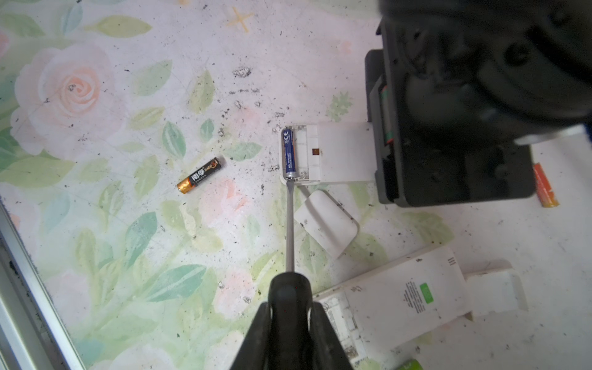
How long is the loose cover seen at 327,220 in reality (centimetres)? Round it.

About 5 centimetres

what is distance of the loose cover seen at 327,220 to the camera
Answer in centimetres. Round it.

About 19 centimetres

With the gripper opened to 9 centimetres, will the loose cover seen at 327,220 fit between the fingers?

Yep

